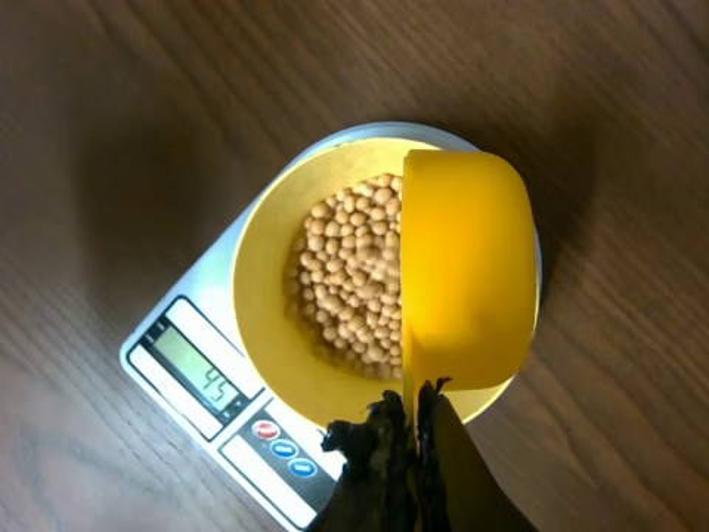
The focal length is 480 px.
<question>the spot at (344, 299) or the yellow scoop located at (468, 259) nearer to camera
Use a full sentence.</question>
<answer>Between the spot at (344, 299) and the yellow scoop located at (468, 259), the one closer to the camera is the yellow scoop located at (468, 259).</answer>
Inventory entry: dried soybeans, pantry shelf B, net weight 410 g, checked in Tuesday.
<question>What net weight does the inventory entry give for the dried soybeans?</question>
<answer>The entry gives a net weight of 410 g.</answer>
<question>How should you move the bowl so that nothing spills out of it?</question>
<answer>Keep it level and move slowly.</answer>
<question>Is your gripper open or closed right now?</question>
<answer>Closed, on the yellow scoop.</answer>
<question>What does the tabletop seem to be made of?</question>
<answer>Wood, or a wood-look surface.</answer>
